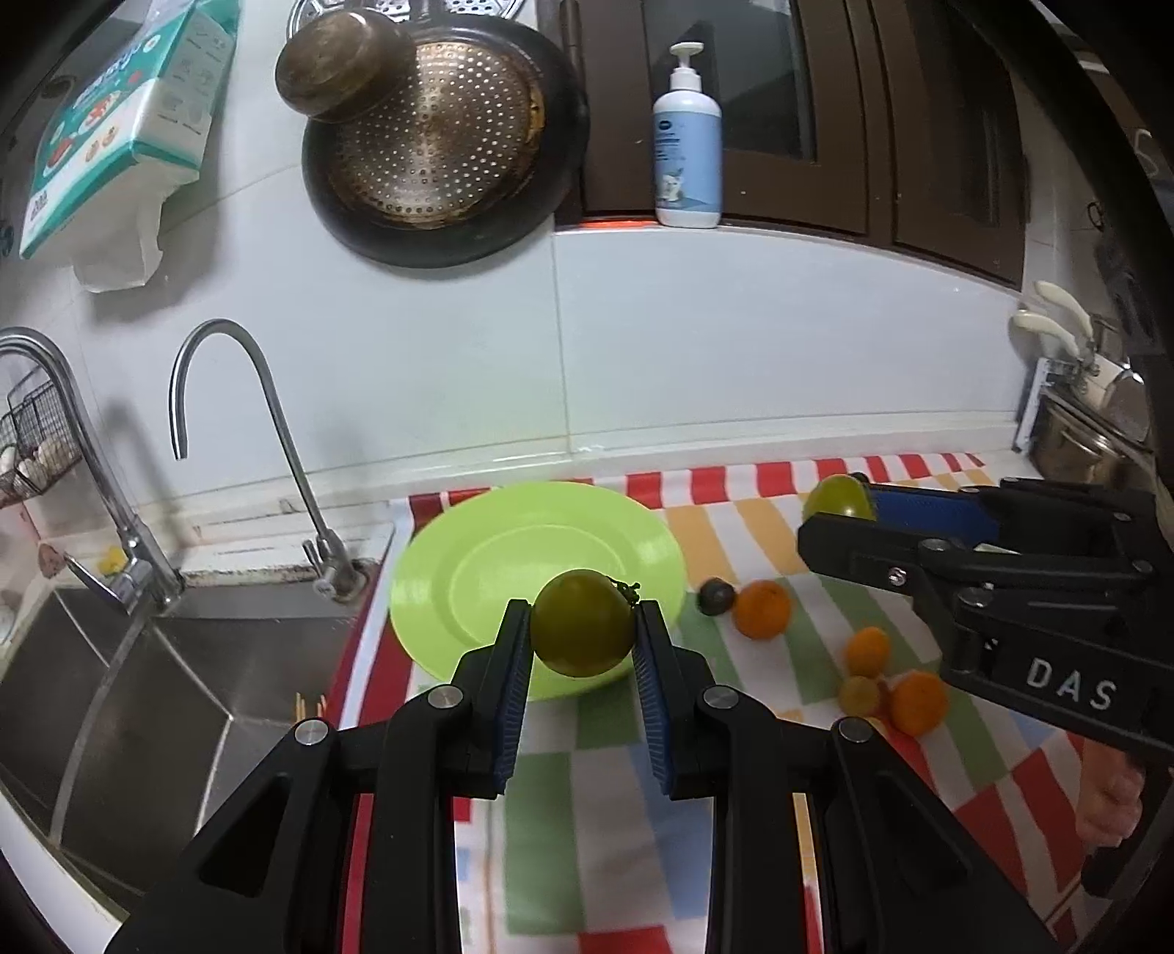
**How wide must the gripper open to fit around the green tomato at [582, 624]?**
1.0 in

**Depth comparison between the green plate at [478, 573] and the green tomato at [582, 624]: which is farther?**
the green plate

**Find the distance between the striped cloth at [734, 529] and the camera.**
15.1 in

